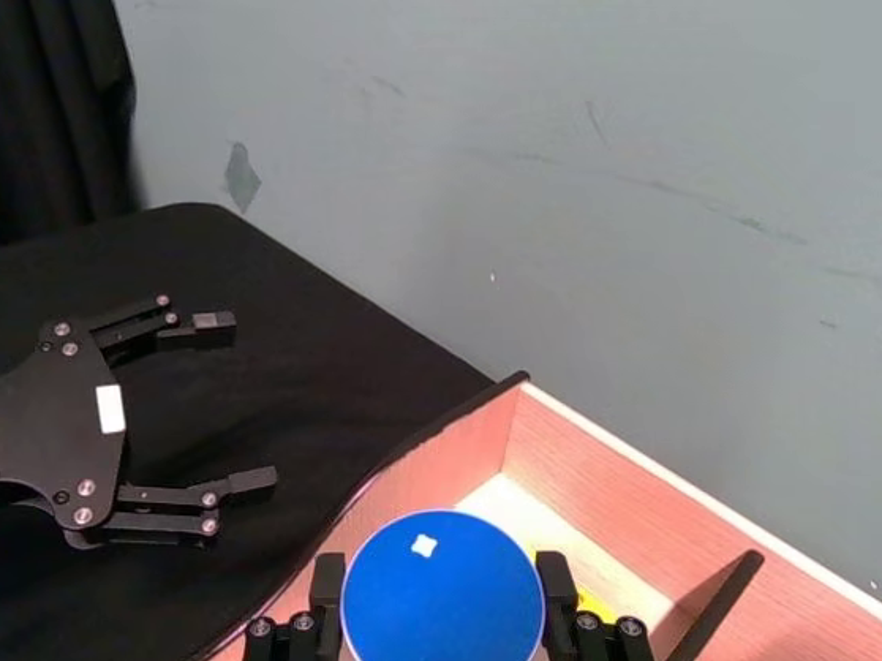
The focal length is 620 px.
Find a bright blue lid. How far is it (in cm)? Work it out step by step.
Pixel: (441, 593)
Edge pixels: (342, 605), (542, 605)
Apparent span = 542 - 342 = 200 px
Actual span ≈ 4.6 cm
Distance = focal length · actual span / apparent span = 620 · 4.6 / 200 = 14.3 cm
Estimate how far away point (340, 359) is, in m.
0.498
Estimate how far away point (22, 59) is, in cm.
66.9
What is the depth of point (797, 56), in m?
0.273
